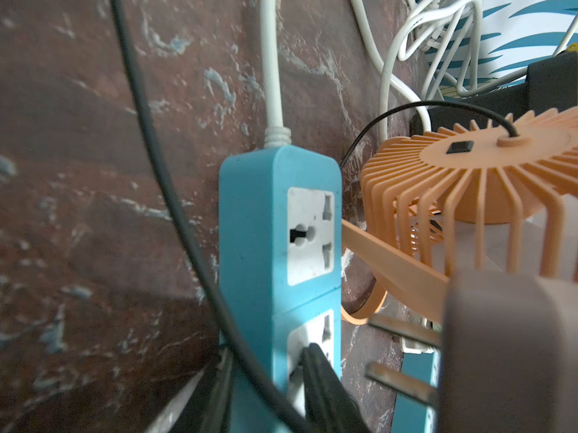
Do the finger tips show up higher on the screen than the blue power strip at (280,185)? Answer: no
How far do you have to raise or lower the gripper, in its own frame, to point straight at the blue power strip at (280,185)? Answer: up by 0.06 m
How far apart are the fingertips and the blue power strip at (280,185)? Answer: about 0.06 m
